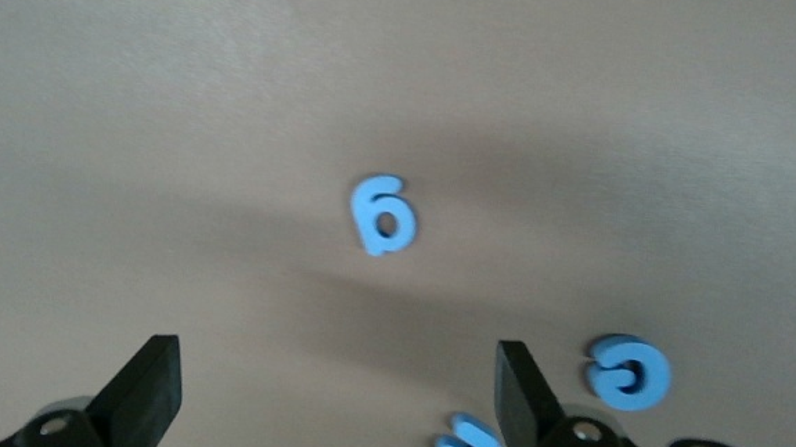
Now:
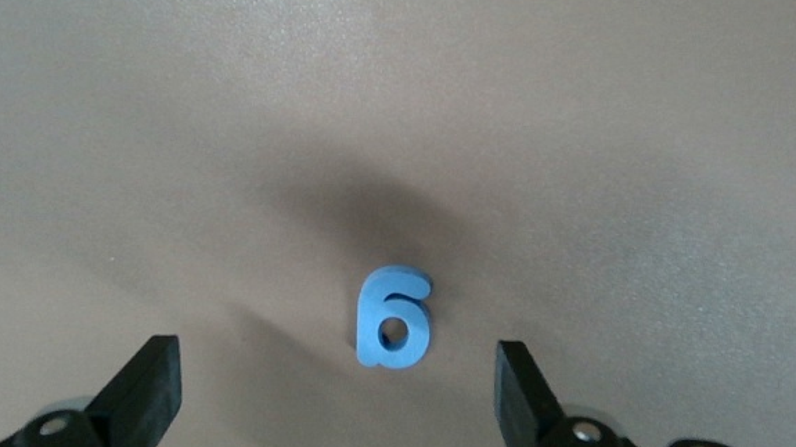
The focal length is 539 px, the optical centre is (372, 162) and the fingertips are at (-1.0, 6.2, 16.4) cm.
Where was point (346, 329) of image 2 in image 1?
[347, 231]
